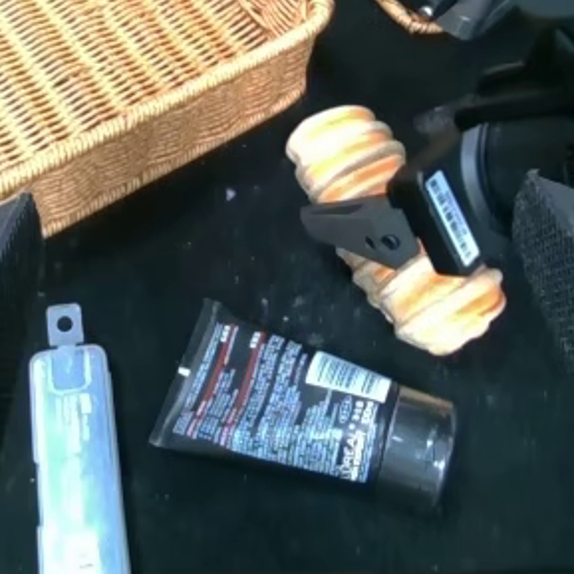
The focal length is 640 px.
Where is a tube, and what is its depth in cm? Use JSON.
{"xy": [275, 406], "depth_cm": 28.8}
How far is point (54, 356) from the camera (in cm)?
30.0
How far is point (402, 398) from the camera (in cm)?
27.8
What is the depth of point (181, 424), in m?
0.30
